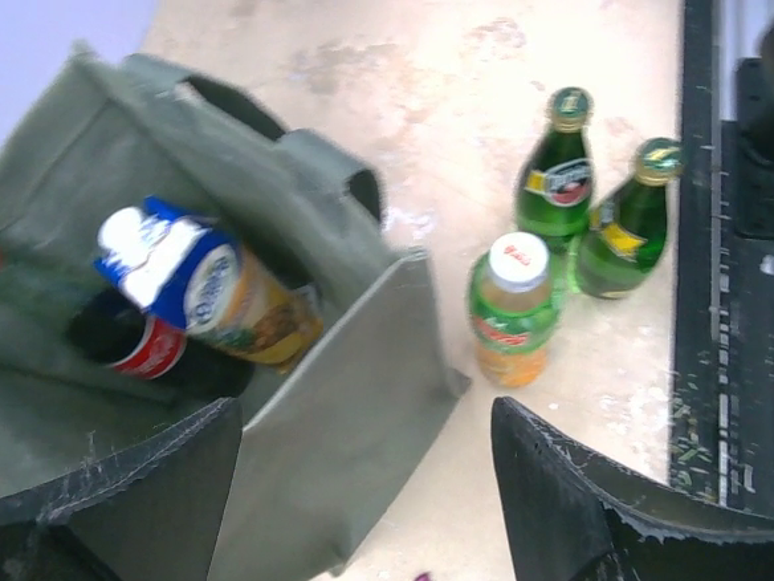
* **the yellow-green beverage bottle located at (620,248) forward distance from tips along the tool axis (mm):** 222
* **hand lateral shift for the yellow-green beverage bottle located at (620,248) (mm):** right by 182
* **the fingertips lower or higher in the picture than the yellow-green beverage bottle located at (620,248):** lower
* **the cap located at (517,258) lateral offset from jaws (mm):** right by 77
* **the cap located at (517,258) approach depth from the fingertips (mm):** 136
